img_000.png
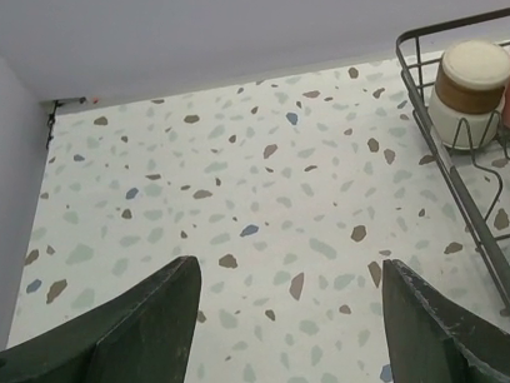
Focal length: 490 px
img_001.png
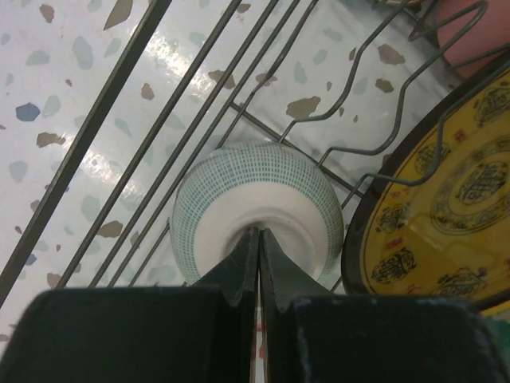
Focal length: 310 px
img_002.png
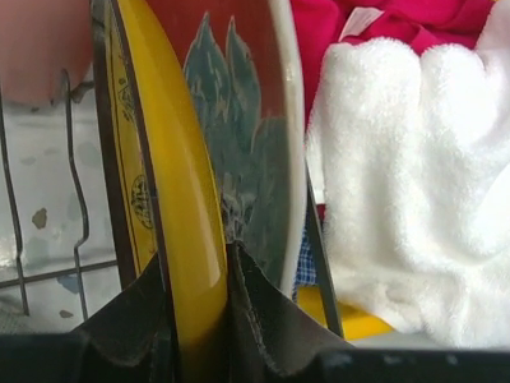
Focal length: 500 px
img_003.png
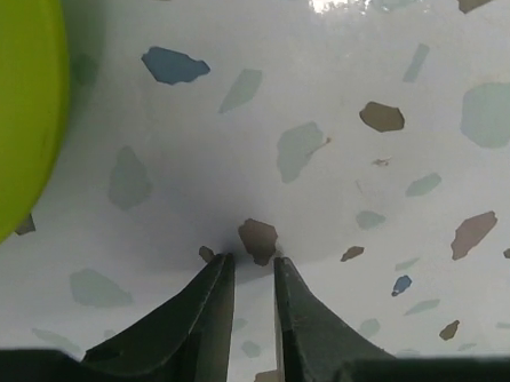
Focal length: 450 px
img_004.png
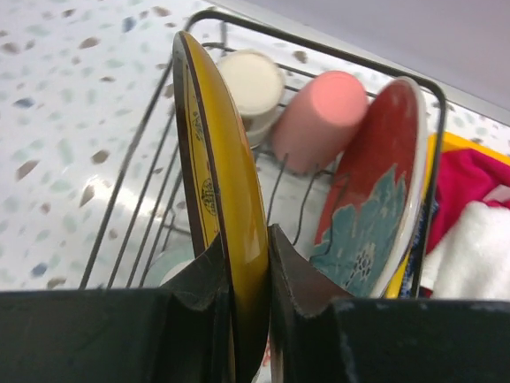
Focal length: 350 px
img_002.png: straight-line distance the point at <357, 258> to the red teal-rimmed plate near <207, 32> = 204 millimeters
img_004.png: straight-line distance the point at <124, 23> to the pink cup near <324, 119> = 299 millimeters
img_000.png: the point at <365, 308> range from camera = 431 millimeters
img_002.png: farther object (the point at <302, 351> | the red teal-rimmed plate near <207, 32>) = the red teal-rimmed plate near <207, 32>
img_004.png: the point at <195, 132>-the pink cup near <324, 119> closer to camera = the point at <195, 132>
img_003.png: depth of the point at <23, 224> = 137 millimeters
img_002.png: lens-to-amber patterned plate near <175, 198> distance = 98 millimeters
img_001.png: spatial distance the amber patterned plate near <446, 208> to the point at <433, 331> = 138 millimeters
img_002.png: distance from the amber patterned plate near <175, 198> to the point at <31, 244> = 222 millimeters
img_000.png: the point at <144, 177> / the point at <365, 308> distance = 288 millimeters
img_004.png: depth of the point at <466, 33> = 387 millimeters
